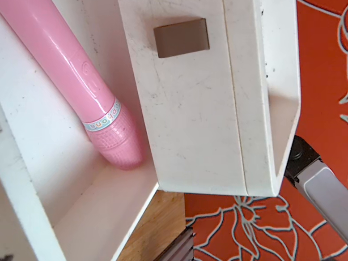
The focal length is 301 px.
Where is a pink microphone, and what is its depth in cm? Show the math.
Position in the image: (38, 23)
Opposite edges: (18, 39), (58, 10)
Apparent size = √((58 − 18)² + (39 − 10)²) = 49 px
Real size ≈ 3.3 cm
Depth = focal length × real size / apparent size = 301 × 3.3 / 49 = 20.3 cm
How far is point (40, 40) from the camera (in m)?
0.211
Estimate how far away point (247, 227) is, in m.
0.783
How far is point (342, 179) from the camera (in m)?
0.702
